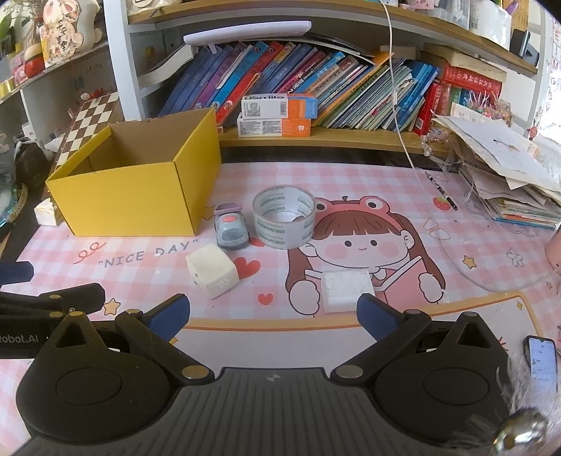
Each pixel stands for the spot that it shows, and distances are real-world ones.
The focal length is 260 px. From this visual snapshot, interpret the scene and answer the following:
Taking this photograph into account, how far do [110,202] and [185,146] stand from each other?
132 mm

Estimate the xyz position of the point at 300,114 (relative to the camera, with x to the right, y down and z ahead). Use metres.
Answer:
(0.055, -0.228, 0.466)

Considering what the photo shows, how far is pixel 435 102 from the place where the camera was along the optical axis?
1.496 ft

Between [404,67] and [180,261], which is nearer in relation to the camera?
[180,261]

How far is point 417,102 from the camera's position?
18.55 inches

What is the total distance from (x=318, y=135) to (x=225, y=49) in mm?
266

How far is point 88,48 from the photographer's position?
0.341m

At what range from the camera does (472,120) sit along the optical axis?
1.441ft

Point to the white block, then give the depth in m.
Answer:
[347,291], 0.253 m

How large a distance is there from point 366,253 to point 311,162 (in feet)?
0.939

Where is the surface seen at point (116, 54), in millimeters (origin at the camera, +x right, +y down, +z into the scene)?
(-290, -333, 336)

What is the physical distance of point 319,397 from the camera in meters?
0.048

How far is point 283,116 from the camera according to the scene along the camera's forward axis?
0.470m

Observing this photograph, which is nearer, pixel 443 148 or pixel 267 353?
pixel 267 353

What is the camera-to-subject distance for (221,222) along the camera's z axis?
319 mm

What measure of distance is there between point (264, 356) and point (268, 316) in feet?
0.148

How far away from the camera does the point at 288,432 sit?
3.8 cm

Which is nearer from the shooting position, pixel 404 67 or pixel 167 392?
pixel 167 392
